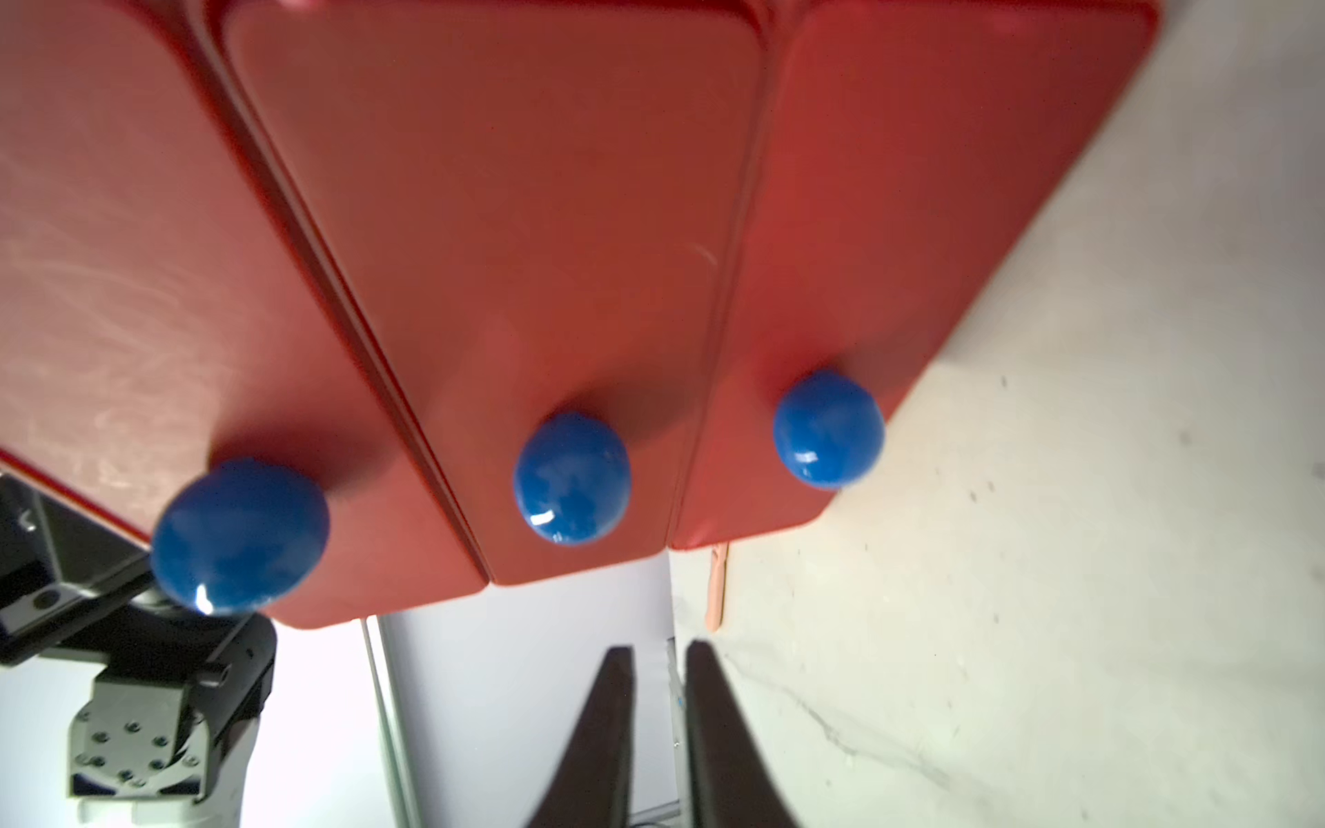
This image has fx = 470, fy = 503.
Is one of the knobs's width under 1 cm? Write 1 for yes and 0 for no.
Answer: 0
Of one of the knobs and the cabinet, which is a longer way from the camera?
Answer: the knobs
